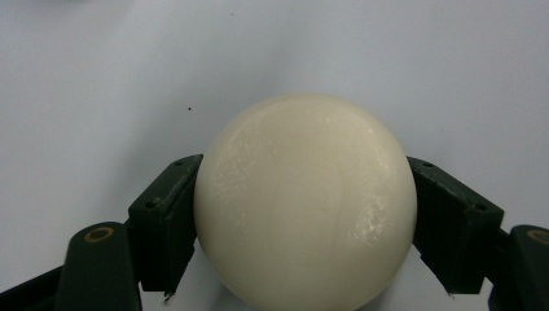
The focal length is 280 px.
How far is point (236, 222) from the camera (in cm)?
7.0
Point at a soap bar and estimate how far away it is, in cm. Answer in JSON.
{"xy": [306, 189], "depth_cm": 6.9}
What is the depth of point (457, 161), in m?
0.11
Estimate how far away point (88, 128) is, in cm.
12.2
